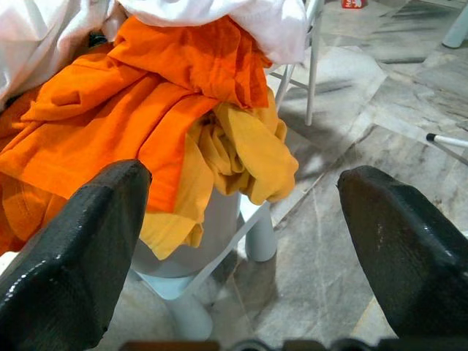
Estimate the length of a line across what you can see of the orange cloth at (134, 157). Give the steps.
True size ≈ 14.4 cm
Opposite edges: (68, 66), (172, 209)
Size in pixels = √((172 - 68)² + (209 - 66)²) = 177 px
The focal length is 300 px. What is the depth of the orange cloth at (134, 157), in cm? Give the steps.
Depth = focal length · true size / size in pixels = 300 · 14.4 / 177 = 24.4 cm
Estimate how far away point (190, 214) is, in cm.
24.1
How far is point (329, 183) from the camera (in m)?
0.982
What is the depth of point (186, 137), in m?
0.233
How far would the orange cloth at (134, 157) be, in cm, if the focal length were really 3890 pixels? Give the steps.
Depth = focal length · true size / size in pixels = 3890 · 14.4 / 177 = 316.5 cm
